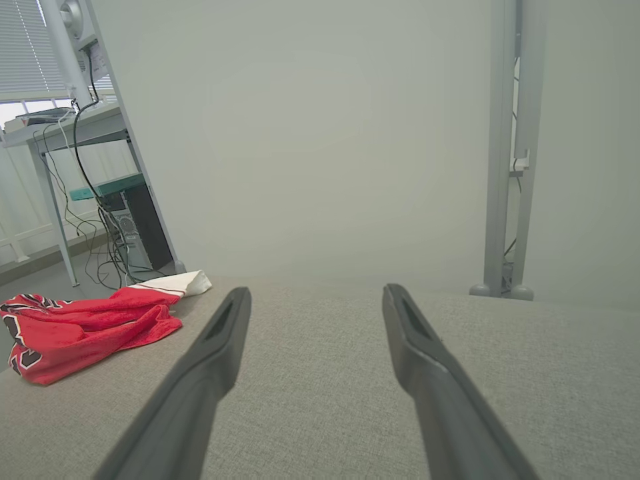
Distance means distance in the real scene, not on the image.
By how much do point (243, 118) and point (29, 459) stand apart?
2.322 ft

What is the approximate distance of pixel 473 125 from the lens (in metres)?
0.575

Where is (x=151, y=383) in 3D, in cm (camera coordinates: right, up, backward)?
(-17.5, -14.7, -32.3)

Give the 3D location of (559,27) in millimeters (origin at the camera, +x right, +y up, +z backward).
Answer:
(344, 305, -491)

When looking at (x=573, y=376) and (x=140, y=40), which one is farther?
(x=140, y=40)

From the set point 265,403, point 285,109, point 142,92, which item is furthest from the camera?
point 142,92

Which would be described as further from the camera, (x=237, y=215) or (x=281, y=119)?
(x=237, y=215)

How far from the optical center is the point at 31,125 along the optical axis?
1086 mm

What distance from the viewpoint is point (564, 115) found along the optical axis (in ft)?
1.701

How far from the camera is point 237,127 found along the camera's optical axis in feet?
2.616

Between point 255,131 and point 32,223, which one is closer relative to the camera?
point 255,131

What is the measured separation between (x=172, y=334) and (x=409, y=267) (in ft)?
1.612

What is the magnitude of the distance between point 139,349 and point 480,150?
60.4cm

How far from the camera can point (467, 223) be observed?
62.9cm

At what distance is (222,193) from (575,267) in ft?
2.598

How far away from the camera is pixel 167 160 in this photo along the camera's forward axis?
3.096 ft

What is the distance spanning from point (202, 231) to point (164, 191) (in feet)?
0.549

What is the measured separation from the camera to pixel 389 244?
71.6 centimetres

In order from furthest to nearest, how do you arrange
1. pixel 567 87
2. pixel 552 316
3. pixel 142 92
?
pixel 142 92
pixel 567 87
pixel 552 316

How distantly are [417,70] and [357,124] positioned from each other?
13.7 cm

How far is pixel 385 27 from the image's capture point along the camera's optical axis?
1.942 feet

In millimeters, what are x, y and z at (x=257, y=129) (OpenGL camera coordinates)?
(-145, 253, -774)

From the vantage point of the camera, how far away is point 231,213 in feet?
2.947
